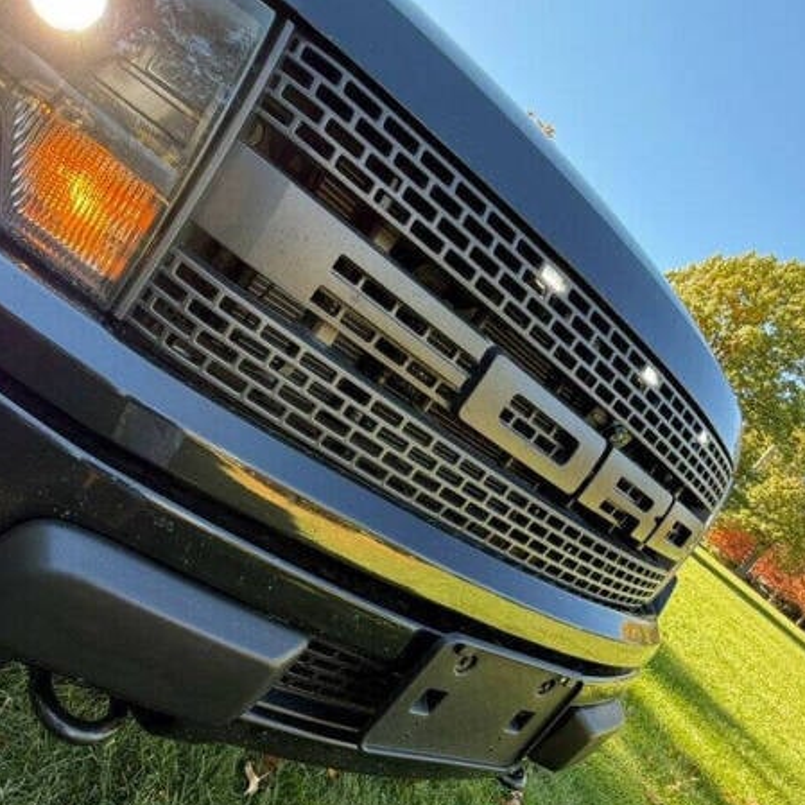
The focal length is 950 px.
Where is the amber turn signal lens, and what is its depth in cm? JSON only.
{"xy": [81, 199], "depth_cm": 106.4}
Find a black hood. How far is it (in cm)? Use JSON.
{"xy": [424, 85], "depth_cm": 115.5}
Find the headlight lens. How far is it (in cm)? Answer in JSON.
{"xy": [79, 52], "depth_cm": 104.7}
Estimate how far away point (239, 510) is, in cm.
111.5
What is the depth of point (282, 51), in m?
1.079
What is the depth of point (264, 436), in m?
1.128
